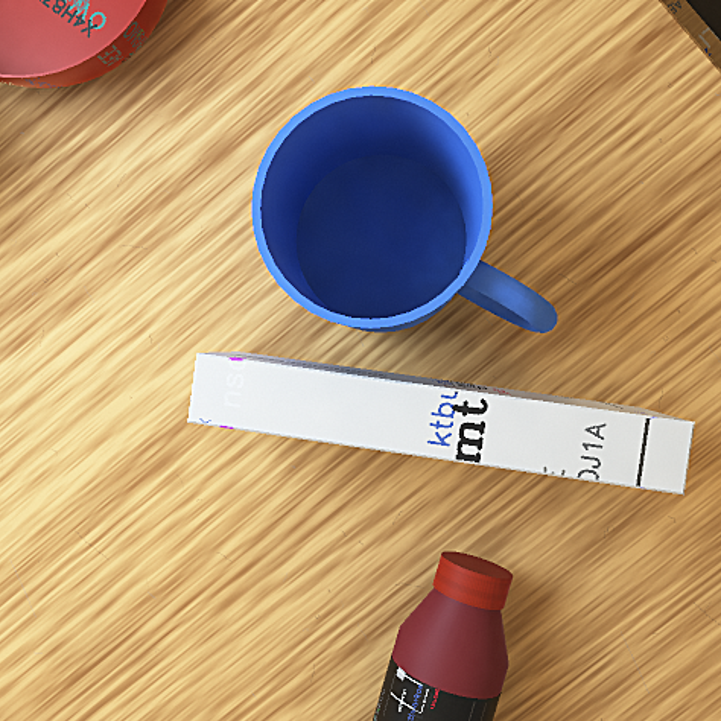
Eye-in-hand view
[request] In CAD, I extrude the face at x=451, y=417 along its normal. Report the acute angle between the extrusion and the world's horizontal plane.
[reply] 90 deg
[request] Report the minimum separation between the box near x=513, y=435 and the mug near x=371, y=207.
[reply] 1.6 centimeters
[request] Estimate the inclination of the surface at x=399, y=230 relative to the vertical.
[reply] 90 deg
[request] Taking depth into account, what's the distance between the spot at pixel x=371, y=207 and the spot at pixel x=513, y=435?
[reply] 12.8 centimeters
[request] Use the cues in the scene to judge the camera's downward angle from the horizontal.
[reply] 87 deg
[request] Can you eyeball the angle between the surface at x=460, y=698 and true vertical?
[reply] 77 deg
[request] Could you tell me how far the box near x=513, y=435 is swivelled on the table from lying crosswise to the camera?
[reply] 8 deg
